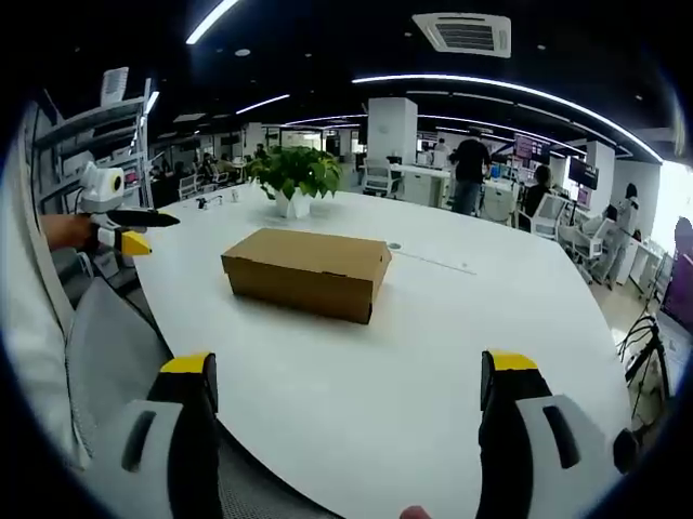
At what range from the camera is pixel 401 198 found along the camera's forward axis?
3.425 metres

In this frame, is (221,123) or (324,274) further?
(221,123)

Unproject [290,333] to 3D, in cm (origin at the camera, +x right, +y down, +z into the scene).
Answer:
(-9.2, 12.7, 35.0)

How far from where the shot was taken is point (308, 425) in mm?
209

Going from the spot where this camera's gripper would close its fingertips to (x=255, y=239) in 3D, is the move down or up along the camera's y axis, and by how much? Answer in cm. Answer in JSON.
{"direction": "up", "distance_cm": 9.0}

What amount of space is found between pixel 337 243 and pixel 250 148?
21.510 feet

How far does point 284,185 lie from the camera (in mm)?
735

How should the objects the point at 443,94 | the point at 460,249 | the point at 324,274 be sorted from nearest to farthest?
the point at 324,274
the point at 460,249
the point at 443,94

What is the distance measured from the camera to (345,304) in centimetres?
36.7

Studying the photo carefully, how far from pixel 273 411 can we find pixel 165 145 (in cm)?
716.3

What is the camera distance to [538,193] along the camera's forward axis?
1.788m

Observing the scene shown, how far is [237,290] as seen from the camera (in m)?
0.435

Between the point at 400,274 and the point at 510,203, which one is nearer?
the point at 400,274

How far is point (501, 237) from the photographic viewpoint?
76.8 cm

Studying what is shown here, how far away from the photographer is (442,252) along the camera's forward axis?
63.1 centimetres

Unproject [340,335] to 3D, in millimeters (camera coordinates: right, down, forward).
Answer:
(-11, 128, 349)

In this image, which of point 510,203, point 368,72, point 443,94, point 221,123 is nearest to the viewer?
point 510,203

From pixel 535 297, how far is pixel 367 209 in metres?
0.782

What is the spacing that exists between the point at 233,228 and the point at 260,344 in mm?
611

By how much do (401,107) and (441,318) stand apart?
19.201 ft

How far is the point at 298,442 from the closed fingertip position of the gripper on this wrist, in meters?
0.178

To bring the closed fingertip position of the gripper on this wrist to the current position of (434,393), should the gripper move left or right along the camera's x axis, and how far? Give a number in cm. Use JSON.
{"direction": "right", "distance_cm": 10.4}

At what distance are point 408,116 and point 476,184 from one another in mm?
3648

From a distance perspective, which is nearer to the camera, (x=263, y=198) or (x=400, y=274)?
(x=400, y=274)

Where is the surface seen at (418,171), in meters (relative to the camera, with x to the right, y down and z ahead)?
(1.031, -1.226, 3.041)

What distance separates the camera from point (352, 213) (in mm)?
953

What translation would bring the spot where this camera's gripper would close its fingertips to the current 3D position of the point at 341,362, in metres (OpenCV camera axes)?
(-0.019, 0.098, 0.173)
